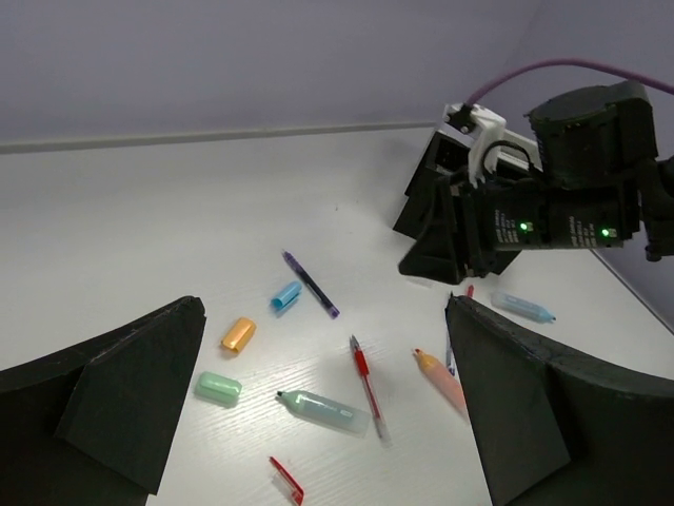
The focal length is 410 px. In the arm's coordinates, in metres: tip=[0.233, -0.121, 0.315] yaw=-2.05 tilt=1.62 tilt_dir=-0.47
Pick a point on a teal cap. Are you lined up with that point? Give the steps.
Teal cap: pixel (214, 387)
Spot straight below the gripper: (246, 496)
Error right in the picture ≈ -0.046 m
Error up in the picture ≈ 0.090 m
Picture right, in the arm's axes = (cos(yaw), sin(yaw)) = (cos(-2.05), sin(-2.05)) = (-0.461, -0.887)
Picture up, in the arm's axes = (-sin(yaw), cos(yaw)) = (0.887, -0.461)
Move = error right * picture right + error up * picture up = -0.046 * (-0.461, -0.887) + 0.090 * (0.887, -0.461) = (0.101, -0.001) m
Target = tip + move = (0.233, -0.121) + (0.101, -0.001) = (0.334, -0.122) m
Length of the move = sqrt(0.101^2 + (-0.001)^2) = 0.101 m
Lined up (within 0.02 m)? 0.101 >= 0.02, so no
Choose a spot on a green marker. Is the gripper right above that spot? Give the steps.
Green marker: pixel (308, 405)
Spot straight below the gripper: (246, 496)
Error right in the picture ≈ 0.051 m
Error up in the picture ≈ 0.085 m
Picture right, in the arm's axes = (cos(yaw), sin(yaw)) = (cos(-2.05), sin(-2.05)) = (-0.461, -0.887)
Picture up, in the arm's axes = (-sin(yaw), cos(yaw)) = (0.887, -0.461)
Move = error right * picture right + error up * picture up = 0.051 * (-0.461, -0.887) + 0.085 * (0.887, -0.461) = (0.052, -0.084) m
Target = tip + move = (0.233, -0.121) + (0.052, -0.084) = (0.285, -0.205) m
Length of the move = sqrt(0.052^2 + (-0.084)^2) = 0.099 m
Lined up (within 0.02 m)? 0.099 >= 0.02, so no
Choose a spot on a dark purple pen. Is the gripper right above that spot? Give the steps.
Dark purple pen: pixel (333, 311)
Spot straight below the gripper: (246, 496)
Error right in the picture ≈ 0.077 m
Error up in the picture ≈ 0.209 m
Picture right, in the arm's axes = (cos(yaw), sin(yaw)) = (cos(-2.05), sin(-2.05)) = (-0.461, -0.887)
Picture up, in the arm's axes = (-sin(yaw), cos(yaw)) = (0.887, -0.461)
Move = error right * picture right + error up * picture up = 0.077 * (-0.461, -0.887) + 0.209 * (0.887, -0.461) = (0.150, -0.165) m
Target = tip + move = (0.233, -0.121) + (0.150, -0.165) = (0.383, -0.286) m
Length of the move = sqrt(0.150^2 + (-0.165)^2) = 0.223 m
Lined up (within 0.02 m)? 0.223 >= 0.02, so no
